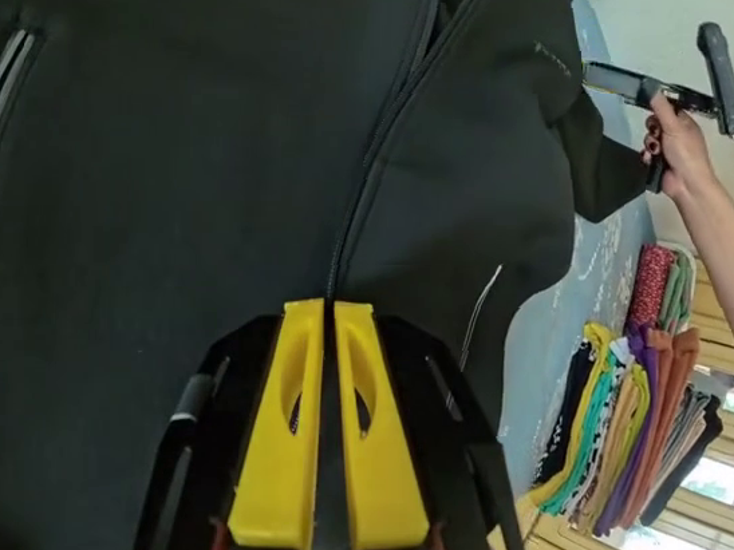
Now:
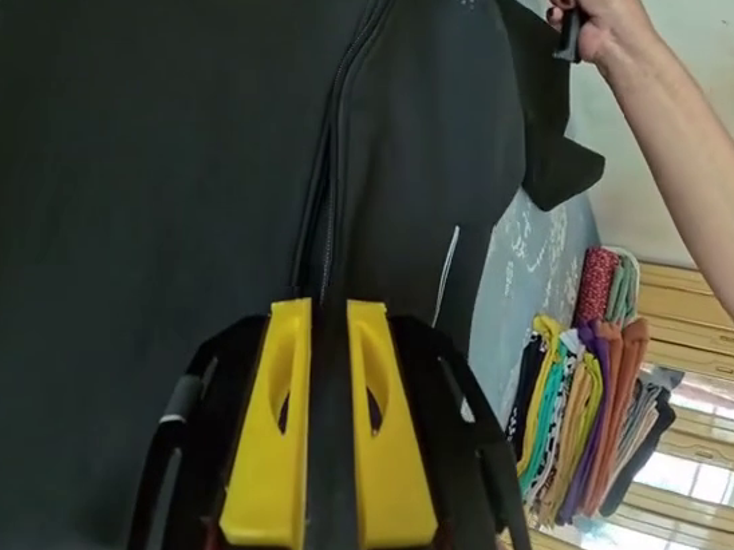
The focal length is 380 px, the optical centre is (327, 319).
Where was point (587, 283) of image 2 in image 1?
[642, 281]
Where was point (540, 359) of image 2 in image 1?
[588, 368]
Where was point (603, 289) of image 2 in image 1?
[658, 289]
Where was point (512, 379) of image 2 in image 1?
[558, 389]
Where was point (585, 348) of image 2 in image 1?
[635, 358]
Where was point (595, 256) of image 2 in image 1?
[650, 253]
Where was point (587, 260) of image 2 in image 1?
[642, 257]
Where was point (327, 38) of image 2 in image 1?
[360, 75]
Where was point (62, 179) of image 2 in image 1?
[102, 264]
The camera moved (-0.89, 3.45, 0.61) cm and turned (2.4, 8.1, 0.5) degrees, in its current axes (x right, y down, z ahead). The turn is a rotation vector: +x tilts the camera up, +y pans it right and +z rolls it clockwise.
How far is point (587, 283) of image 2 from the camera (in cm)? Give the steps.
Same point in image 1: (642, 281)
Lens distortion: too large to triangulate
Depth: about 103.9 cm
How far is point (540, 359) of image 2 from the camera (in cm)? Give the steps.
Same point in image 1: (588, 368)
Lens distortion: too large to triangulate
Depth: about 62.6 cm
